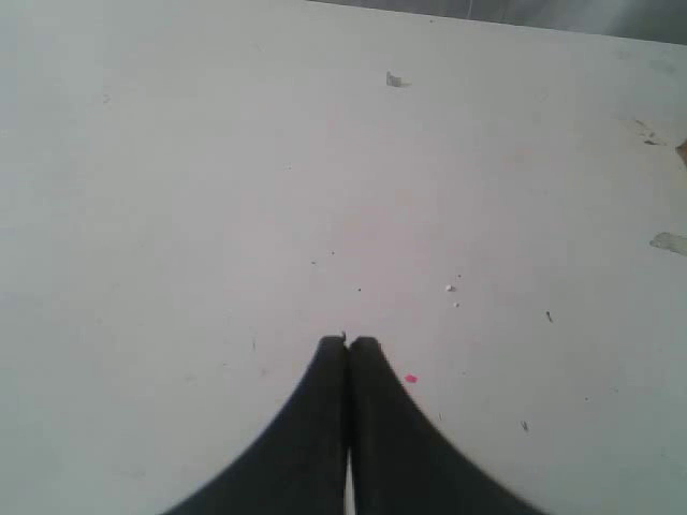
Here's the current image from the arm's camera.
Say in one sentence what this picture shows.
A pale, mostly bare surface dotted with small specks and marks, with dark gripper fingers reaching in from the bottom edge.
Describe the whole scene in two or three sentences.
A whitish surface fills nearly the whole view, with a few small dark, pale and reddish specks scattered over it. Dark gripper fingers taper to a point at the bottom centre. Part of something brown shows at the right edge, and a grey area lies beyond the surface at the top right.
So how far is pixel (288, 96) from pixel (618, 311)? (in centimetres) A rough figure will do. Digits only.
31
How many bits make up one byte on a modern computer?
One byte is made up of eight bits.
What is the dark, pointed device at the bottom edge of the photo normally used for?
Gripping and picking up objects
Pixel (451, 70) is how far from the pink crumb at (410, 378)? (in centimetres) A rough figure will do. Digits only.
37
Is the pink crumb at (410, 378) nearer than 10 centimeters to the camera or not? (yes/no)
no
How much distance separates the camera from pixel (570, 271)? (in centimetres) A rough figure will do. Digits only.
33
